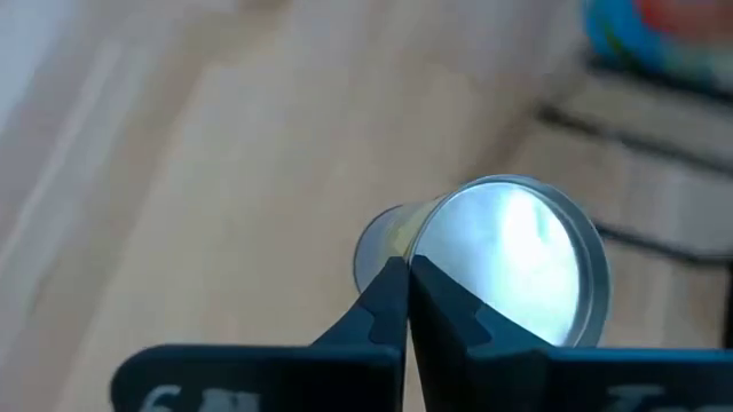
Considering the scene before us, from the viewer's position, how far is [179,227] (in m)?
0.299

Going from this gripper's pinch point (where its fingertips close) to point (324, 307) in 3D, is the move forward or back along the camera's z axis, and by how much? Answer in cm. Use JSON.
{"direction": "forward", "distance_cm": 18.0}

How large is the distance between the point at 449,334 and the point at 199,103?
0.322m

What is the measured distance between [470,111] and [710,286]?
240 millimetres

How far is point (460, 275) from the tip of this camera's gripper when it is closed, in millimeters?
21

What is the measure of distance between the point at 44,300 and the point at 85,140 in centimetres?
13.3

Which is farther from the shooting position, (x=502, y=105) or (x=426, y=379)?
(x=502, y=105)

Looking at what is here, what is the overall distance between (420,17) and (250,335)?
0.311 m

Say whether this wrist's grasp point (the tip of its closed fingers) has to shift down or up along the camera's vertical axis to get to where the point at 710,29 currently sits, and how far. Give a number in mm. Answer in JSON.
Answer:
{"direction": "up", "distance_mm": 83}

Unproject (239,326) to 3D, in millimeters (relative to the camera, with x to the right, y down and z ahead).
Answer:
(-100, 90, 285)

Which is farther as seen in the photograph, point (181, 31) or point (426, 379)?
point (181, 31)

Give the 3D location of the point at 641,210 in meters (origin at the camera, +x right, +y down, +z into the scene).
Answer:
(0.227, 0.000, 0.306)

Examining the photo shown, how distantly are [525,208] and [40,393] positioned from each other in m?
0.361

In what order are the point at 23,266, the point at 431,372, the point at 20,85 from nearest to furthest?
the point at 431,372, the point at 23,266, the point at 20,85

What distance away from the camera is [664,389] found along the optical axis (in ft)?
0.116

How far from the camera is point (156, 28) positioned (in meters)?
0.331

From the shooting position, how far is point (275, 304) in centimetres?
28.9

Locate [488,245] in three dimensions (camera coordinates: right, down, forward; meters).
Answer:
(0.039, 0.012, 0.121)

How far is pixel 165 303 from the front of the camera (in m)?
0.288

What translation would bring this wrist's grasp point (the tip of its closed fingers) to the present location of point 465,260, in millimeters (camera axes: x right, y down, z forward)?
(21, -3, 10)

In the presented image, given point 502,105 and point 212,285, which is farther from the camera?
point 502,105

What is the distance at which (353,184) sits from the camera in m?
0.308

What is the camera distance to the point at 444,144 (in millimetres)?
315

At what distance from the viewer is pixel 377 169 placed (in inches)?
12.21

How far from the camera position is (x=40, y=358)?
27.9 cm

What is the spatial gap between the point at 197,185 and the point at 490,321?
0.958 ft

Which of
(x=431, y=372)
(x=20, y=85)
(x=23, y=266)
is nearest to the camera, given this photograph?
(x=431, y=372)
